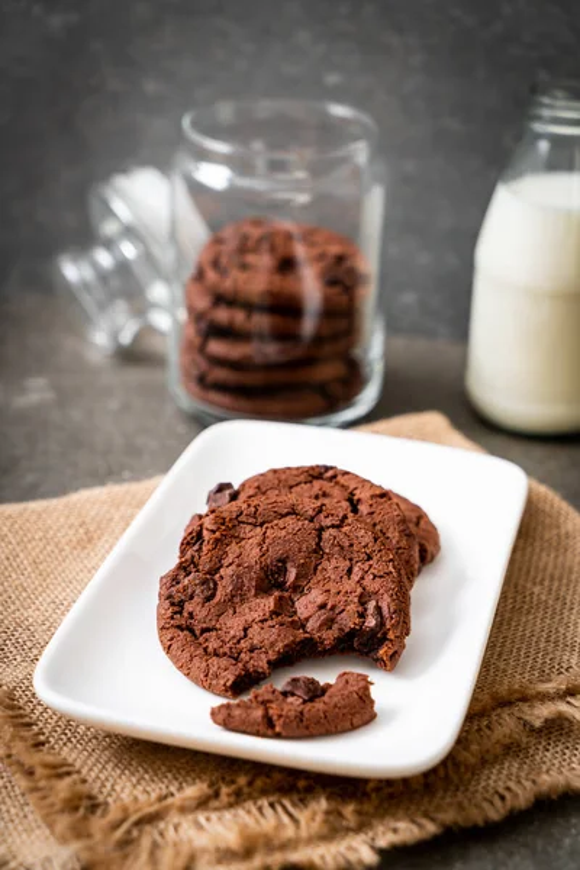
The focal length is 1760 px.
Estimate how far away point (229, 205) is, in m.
0.81
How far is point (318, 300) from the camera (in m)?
0.79
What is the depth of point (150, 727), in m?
0.55
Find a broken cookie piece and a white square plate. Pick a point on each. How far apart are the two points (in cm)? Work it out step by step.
Broken cookie piece: at (302, 708), depth ≈ 55.8 cm
White square plate: at (435, 651), depth ≈ 60.0 cm
Offset in the image plane ≈ 4.8 cm
Depth offset = 60.0 - 55.8 = 4.2 cm
Distance = sqrt(offset in the image plane^2 + depth offset^2) = sqrt(4.8^2 + 4.2^2) = 6.4 cm
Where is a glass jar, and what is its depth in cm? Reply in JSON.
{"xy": [247, 263], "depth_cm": 78.7}
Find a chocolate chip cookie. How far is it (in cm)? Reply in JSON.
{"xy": [279, 592], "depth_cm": 60.6}
